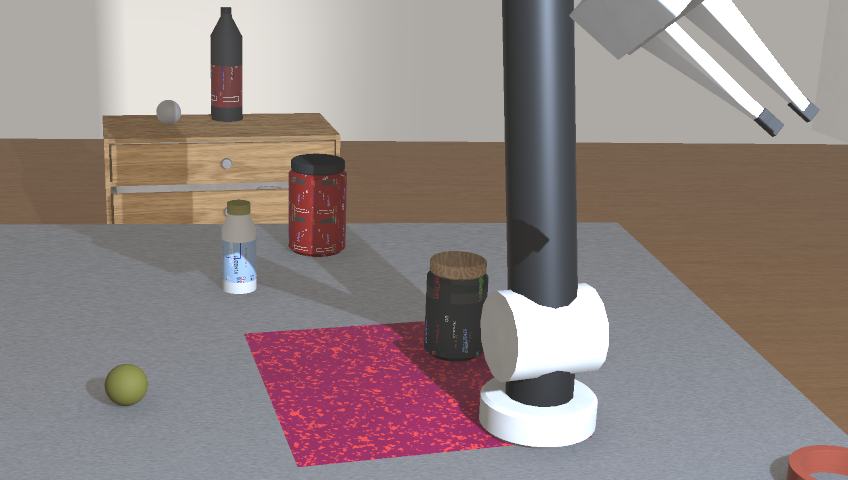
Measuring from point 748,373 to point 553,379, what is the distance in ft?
1.04

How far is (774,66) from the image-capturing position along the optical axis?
761mm

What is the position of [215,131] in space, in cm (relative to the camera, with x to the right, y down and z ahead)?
(-56.0, -29.1, 319.4)

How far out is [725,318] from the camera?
11.950 ft

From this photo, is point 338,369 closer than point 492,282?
Yes

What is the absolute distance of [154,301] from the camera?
1.51m

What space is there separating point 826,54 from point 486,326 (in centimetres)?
577.9

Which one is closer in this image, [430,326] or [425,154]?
[430,326]

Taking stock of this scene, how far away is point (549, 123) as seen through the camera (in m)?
1.12

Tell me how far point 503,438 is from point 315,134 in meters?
2.13

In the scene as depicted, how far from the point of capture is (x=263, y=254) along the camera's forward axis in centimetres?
171.0

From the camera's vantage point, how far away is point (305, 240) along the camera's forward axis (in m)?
1.70

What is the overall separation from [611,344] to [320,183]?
0.49m

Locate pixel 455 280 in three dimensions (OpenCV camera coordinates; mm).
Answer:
(35, 45, 1328)

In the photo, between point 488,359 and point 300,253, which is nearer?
point 488,359

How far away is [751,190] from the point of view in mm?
5218

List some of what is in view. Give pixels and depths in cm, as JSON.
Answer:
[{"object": "jar", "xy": [455, 305], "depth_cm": 133.2}]

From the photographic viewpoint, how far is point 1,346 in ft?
4.42
